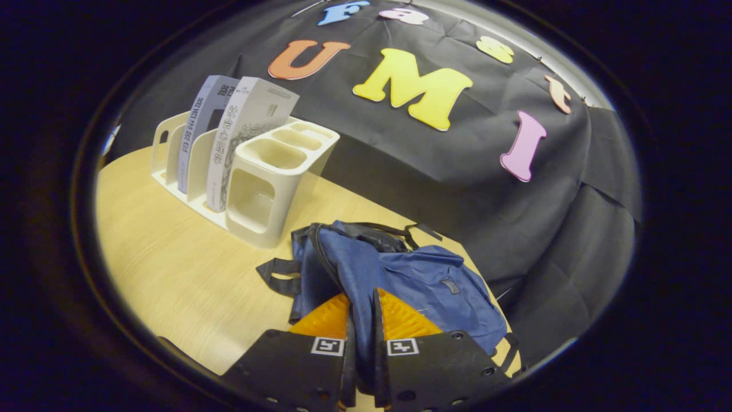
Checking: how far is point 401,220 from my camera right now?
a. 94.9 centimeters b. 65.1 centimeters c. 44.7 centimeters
b. 65.1 centimeters
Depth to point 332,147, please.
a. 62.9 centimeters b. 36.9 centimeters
b. 36.9 centimeters
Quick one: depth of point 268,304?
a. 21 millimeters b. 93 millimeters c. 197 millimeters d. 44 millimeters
c. 197 millimeters
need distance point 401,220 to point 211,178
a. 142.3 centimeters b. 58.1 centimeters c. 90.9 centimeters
b. 58.1 centimeters
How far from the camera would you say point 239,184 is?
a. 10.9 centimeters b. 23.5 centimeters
b. 23.5 centimeters
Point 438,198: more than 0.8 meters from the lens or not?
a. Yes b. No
b. No
